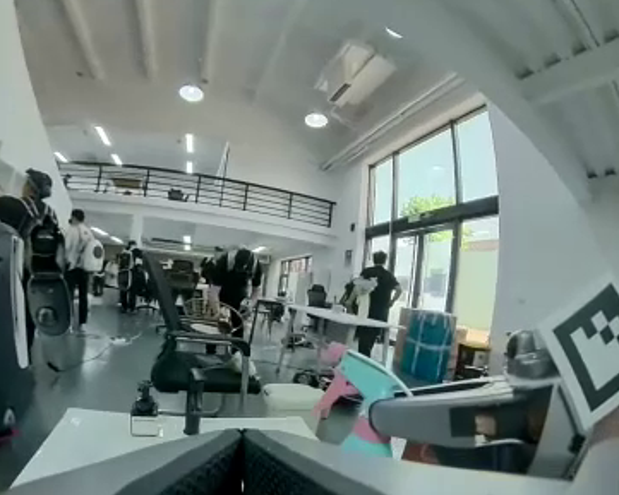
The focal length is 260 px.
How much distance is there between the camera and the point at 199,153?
682.5 cm

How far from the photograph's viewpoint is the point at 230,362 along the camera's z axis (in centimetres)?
113.6

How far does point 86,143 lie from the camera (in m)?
5.36

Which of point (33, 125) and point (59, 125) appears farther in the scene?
point (59, 125)

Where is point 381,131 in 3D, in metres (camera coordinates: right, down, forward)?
(1.622, -2.546, 5.802)

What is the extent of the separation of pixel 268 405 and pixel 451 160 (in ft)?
17.29

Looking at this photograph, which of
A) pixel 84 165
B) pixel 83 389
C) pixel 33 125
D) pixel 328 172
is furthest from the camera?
pixel 328 172

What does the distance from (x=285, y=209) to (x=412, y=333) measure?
4.39 m

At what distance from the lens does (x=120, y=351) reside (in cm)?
204.7

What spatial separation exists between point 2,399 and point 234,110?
7.10 metres

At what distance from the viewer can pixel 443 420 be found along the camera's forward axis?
0.14 meters

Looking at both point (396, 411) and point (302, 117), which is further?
point (302, 117)

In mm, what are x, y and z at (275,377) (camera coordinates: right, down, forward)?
(-303, 1320, 2408)

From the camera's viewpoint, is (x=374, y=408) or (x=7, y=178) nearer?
(x=374, y=408)

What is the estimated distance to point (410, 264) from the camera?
5357mm

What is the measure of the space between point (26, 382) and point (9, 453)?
510 mm

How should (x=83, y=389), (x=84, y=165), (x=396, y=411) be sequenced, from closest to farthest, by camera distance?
(x=396, y=411) < (x=83, y=389) < (x=84, y=165)

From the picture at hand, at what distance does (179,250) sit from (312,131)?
487.6cm

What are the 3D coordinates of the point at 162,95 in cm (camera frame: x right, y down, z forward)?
(-329.6, -394.8, 544.5)

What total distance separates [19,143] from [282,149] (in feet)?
18.93

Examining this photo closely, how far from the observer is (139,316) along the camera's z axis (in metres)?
4.00

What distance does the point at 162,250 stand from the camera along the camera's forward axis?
6210 millimetres

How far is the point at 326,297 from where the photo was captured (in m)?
6.67
